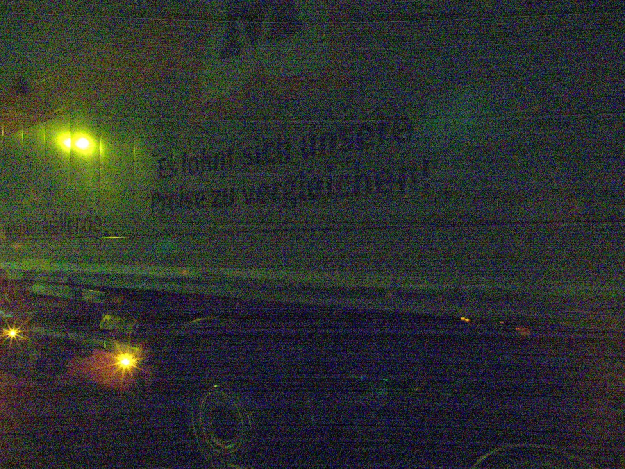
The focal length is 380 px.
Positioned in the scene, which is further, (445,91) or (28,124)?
(28,124)

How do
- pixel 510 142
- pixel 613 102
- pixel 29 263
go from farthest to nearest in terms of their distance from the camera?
pixel 29 263
pixel 510 142
pixel 613 102

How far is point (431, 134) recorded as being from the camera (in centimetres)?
140

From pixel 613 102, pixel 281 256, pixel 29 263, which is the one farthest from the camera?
pixel 29 263

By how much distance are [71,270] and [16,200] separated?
3.97 ft

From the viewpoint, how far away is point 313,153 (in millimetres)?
2032

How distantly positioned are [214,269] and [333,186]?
838 millimetres

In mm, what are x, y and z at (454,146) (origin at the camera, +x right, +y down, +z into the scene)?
(500, -297, 1362)

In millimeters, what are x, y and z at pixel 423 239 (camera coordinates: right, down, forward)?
(422, 19, 1459)

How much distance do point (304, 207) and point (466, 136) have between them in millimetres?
885

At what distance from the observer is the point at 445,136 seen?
60.7 inches

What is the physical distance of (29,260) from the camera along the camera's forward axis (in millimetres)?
3325

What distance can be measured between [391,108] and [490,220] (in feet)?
1.85

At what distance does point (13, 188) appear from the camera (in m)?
3.48

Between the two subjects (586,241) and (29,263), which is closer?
(586,241)

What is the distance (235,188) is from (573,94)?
153 cm

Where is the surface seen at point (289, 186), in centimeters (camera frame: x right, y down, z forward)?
(-11, -22, 182)

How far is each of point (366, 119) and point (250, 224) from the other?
81 cm

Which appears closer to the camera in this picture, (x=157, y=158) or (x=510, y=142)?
(x=510, y=142)

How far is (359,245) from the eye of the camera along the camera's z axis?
5.17 ft

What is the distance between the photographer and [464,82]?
1.38m

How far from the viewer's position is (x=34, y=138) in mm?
3283

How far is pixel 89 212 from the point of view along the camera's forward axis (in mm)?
2731
